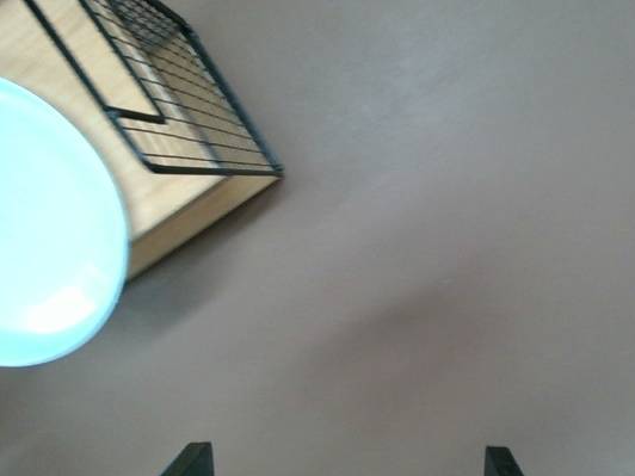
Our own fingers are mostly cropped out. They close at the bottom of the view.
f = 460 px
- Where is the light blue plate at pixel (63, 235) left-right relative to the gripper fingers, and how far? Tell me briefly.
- About 20.1 cm to the left, I think.
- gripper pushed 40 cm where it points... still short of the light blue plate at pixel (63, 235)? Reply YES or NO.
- NO.
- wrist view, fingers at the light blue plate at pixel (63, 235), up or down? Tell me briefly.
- Should be up.
